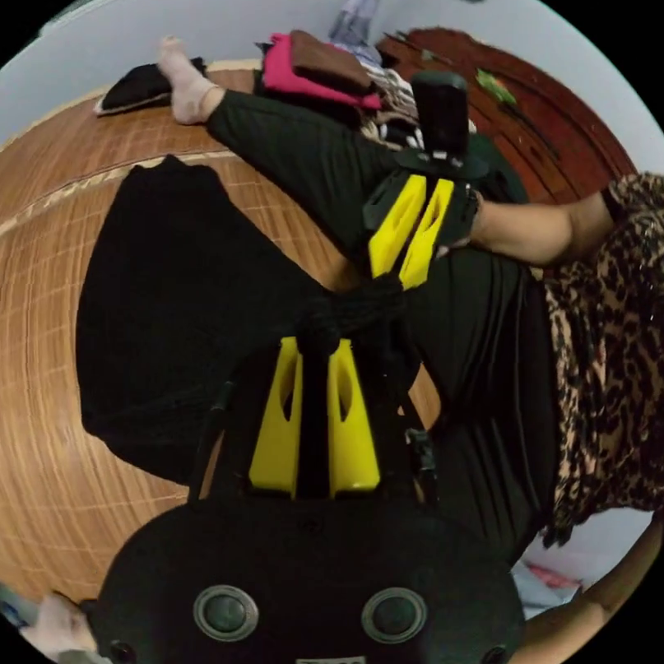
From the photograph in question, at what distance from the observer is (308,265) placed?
16.08 inches

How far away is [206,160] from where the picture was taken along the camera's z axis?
416 mm

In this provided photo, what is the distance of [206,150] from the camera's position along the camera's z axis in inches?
16.67

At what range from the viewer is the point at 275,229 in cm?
40.5

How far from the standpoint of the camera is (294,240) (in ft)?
1.34
